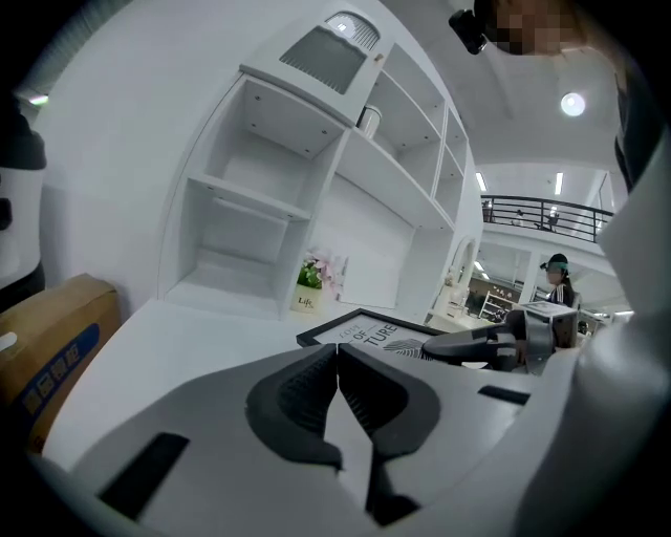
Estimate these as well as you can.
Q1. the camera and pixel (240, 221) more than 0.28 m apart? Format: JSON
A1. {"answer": true}

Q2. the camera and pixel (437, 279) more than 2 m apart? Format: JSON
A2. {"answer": false}

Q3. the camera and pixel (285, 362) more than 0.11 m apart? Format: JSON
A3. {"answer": false}

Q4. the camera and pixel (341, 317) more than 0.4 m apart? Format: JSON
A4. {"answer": false}

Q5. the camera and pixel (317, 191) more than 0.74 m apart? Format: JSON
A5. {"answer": false}

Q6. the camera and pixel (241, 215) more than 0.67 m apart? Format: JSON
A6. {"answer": false}

